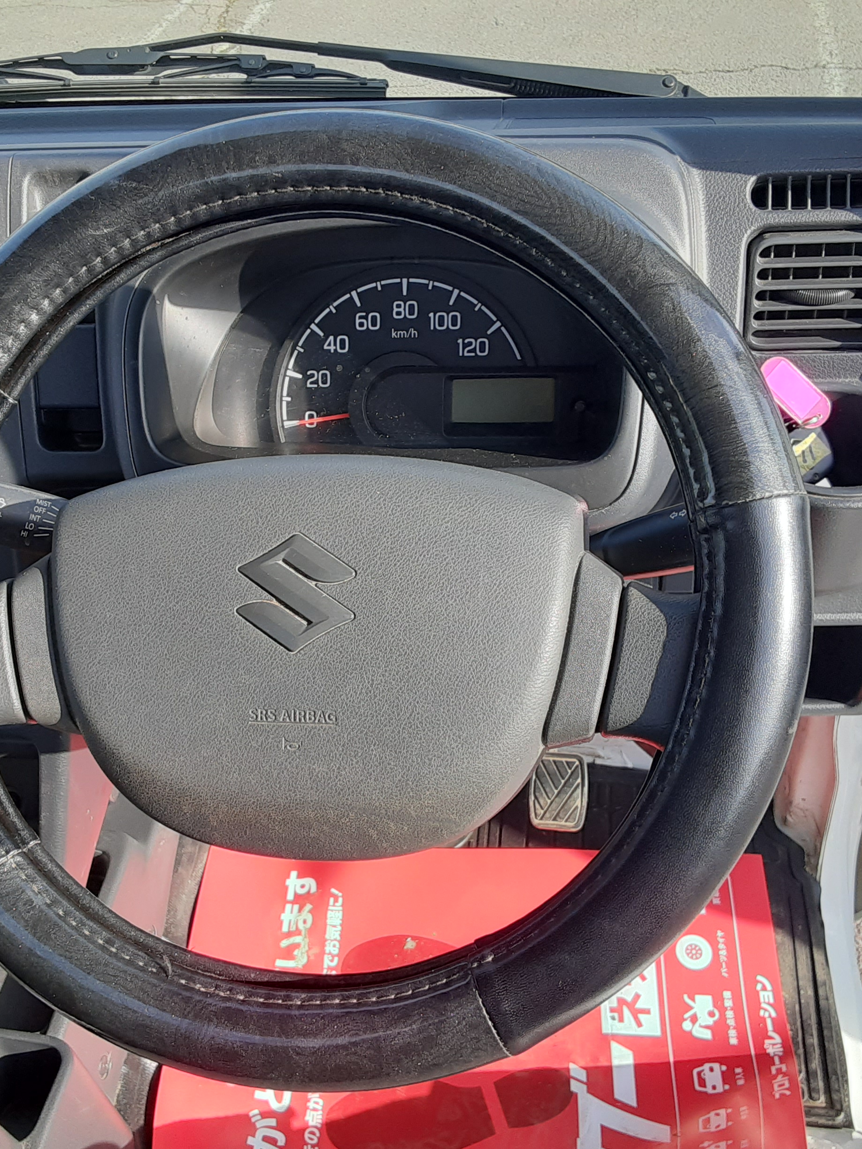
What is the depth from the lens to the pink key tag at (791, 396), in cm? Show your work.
Edges: (761, 366), (822, 424)
Physical size across the line of sight ≈ 4.3 cm
Size in the image = sqrt((822 - 761)^2 + (424 - 366)^2) = 84 px
Focal length ≈ 1190 px
Depth = focal length * physical size / size in the image = 1190 * 4.3 / 84 = 60.9 cm
